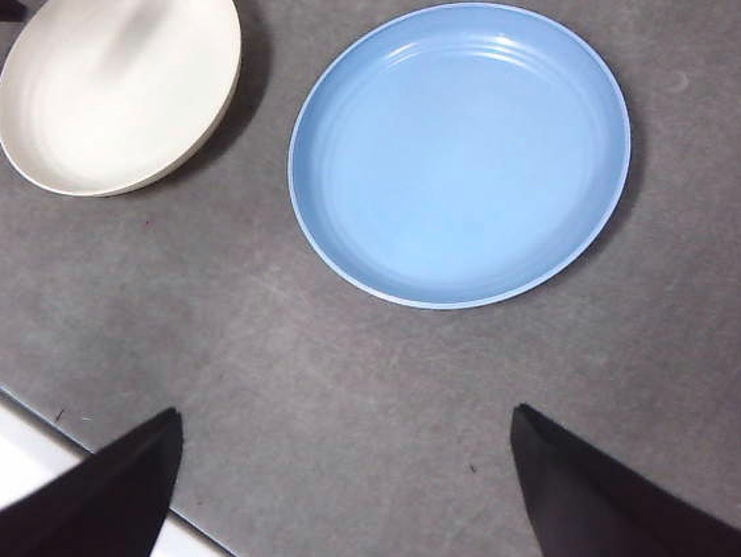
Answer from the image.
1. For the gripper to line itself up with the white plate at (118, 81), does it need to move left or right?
left
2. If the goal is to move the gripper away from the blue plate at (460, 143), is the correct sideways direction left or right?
left
